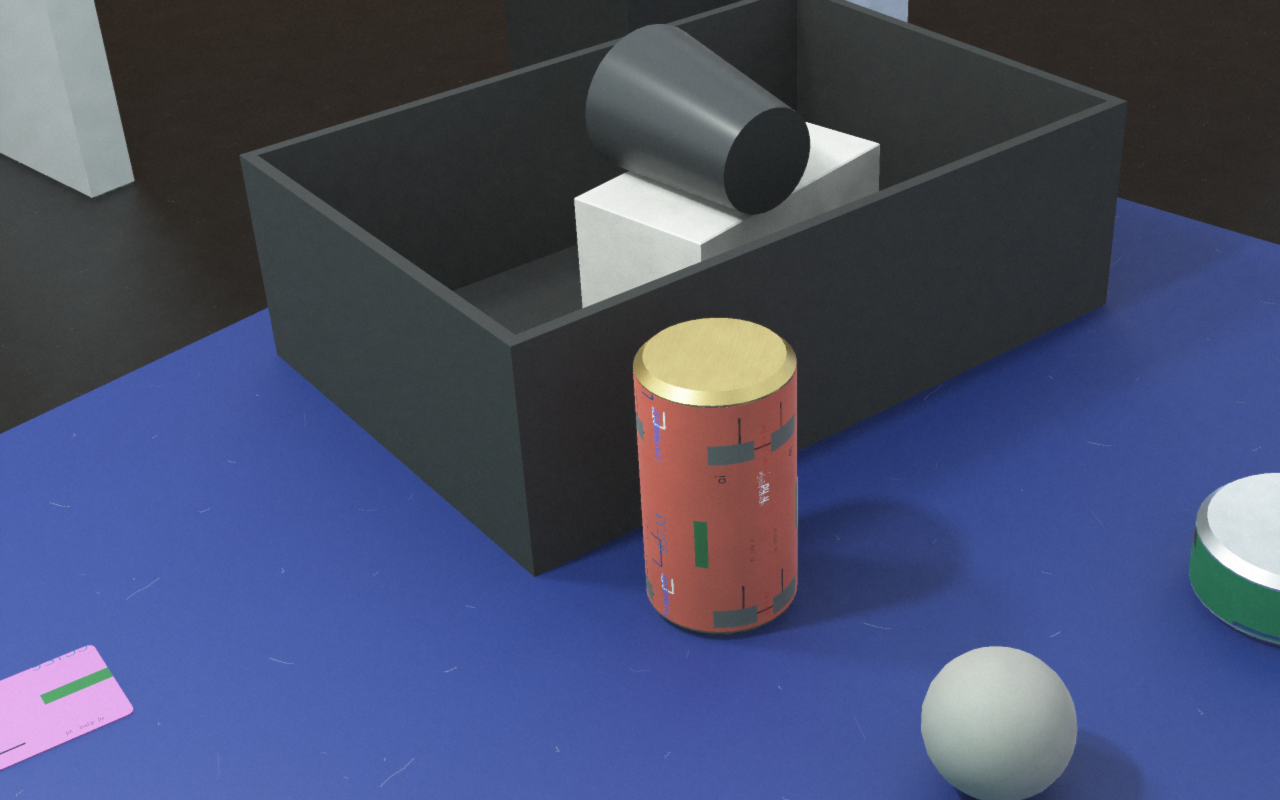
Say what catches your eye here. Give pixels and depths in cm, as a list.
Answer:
- cup [694, 122]: 86.1 cm

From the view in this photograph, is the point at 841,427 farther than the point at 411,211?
No

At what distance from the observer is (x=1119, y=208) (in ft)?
3.458

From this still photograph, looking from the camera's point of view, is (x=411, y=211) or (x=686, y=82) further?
(x=411, y=211)

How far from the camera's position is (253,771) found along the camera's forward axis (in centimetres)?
67.7

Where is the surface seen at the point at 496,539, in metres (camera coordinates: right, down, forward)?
(-0.066, 0.064, 0.793)

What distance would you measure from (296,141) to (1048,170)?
0.389m

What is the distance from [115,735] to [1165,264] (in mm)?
629

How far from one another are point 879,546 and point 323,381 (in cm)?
31.3

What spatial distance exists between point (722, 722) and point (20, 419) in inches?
63.74

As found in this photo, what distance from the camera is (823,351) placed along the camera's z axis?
0.829 meters

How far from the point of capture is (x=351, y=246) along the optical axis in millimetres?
811

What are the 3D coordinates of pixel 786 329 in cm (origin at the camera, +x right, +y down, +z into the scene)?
(6.9, -3.3, 80.6)

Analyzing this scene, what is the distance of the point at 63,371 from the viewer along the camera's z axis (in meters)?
2.192

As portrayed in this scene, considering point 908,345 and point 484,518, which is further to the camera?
point 908,345

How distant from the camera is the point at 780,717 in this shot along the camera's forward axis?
2.257 feet

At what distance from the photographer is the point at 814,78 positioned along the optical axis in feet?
3.550

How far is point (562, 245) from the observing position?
1036 mm
